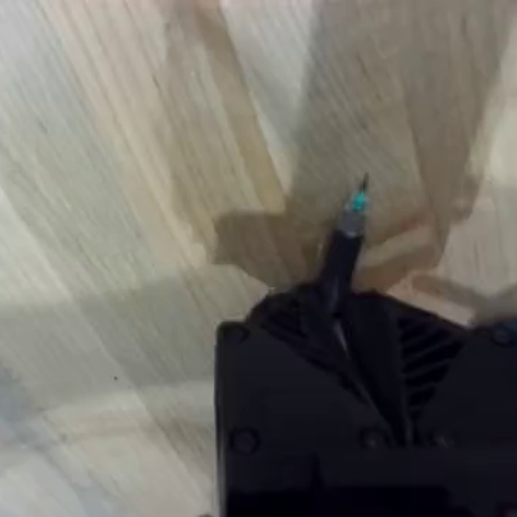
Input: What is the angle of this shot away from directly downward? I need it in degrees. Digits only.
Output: 33
